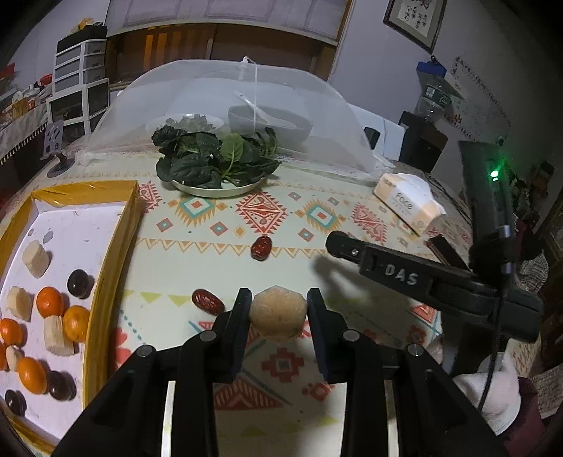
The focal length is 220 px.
estimated depth of the point at <222, 332> - 8 centimeters
the point at <228, 265>–the point at <347, 93> distance - 147 centimeters
the point at <455, 221> camera range - 49 centimeters
distance camera to the point at <444, 198> - 60 centimeters
